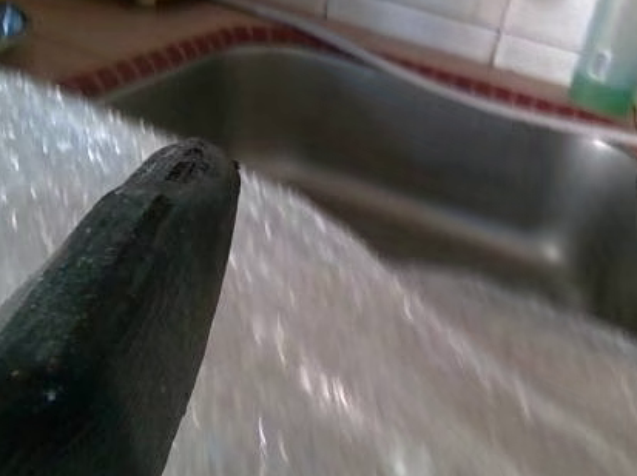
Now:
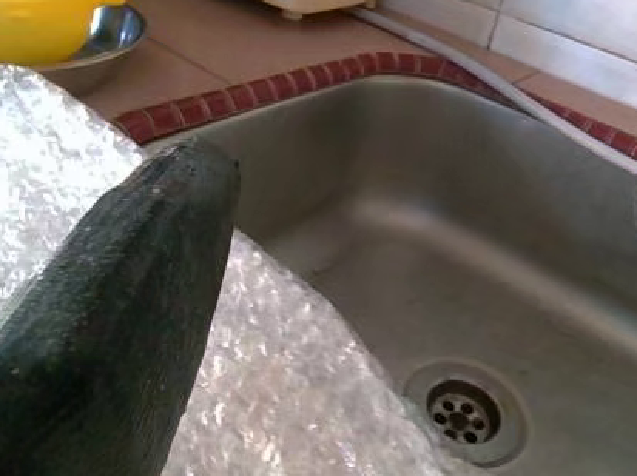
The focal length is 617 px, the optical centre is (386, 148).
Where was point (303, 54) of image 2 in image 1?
[166, 33]
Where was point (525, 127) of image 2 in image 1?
[366, 75]
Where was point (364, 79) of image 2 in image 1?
[226, 50]
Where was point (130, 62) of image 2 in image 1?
[12, 51]
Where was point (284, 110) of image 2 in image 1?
[162, 81]
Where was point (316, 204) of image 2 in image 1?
hidden
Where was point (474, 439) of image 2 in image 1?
hidden
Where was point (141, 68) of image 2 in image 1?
[25, 55]
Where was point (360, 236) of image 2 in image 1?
hidden
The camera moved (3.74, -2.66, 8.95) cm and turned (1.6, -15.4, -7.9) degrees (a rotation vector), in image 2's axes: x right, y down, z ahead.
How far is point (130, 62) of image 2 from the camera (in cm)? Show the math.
In image 1: (12, 51)
Lens distortion: small
Without the rotation = (12, 51) rotated by (-1.6, 15.4, 7.9) degrees = (225, 44)
Disparity in x = 225 − 130 = 95 px
Pixels from centre = 225 − 386 = -161 px
Depth = (focal length × move right − pixels from centre × move ahead) ÷ disparity = (617 × 3.74 − (-161) × 8.95) ÷ 95 = (2307.58 − (-1440.95)) ÷ 95 = 3748.53 ÷ 95 = 39.5 cm
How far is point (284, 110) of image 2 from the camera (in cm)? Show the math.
In image 1: (162, 81)
Lens distortion: small
Without the rotation = (162, 81) rotated by (-1.6, 15.4, 7.9) degrees = (346, 84)
Disparity in x = 346 − 284 = 62 px
Pixels from centre = 346 − 386 = -40 px
Depth = (focal length × move right − pixels from centre × move ahead) ÷ disparity = (617 × 3.74 − (-40) × 8.95) ÷ 62 = (2307.58 − (-358)) ÷ 62 = 2665.58 ÷ 62 = 43.0 cm
